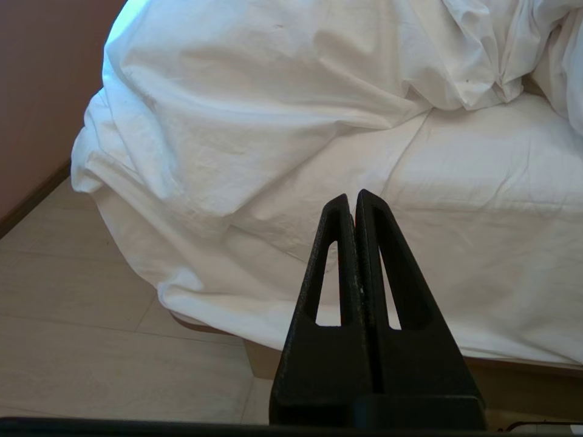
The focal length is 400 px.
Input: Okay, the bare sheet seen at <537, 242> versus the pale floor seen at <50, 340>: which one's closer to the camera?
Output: The bare sheet.
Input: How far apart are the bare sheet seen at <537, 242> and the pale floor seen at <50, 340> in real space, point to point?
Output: Roughly 1.001 m.
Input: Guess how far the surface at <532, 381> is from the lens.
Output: Roughly 0.588 m.
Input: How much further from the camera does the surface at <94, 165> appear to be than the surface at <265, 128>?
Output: Roughly 0.087 m.
